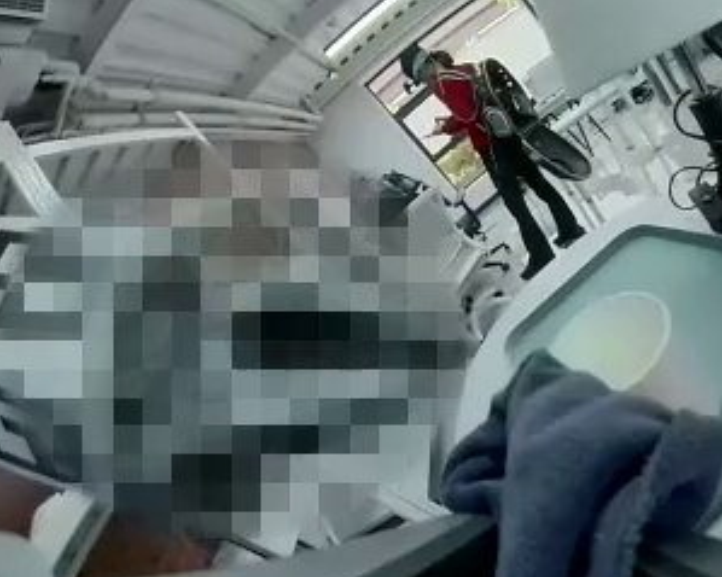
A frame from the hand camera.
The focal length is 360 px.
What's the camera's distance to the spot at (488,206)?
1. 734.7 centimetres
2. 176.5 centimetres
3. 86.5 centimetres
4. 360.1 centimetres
4.

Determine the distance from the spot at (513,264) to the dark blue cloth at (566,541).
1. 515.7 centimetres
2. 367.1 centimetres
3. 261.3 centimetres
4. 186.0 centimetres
3.

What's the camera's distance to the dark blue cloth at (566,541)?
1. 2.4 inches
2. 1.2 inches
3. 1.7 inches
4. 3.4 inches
1.

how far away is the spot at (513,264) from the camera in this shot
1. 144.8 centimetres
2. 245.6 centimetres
2.

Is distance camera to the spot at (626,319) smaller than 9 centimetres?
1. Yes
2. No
2.

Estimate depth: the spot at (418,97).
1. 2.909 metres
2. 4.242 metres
2.

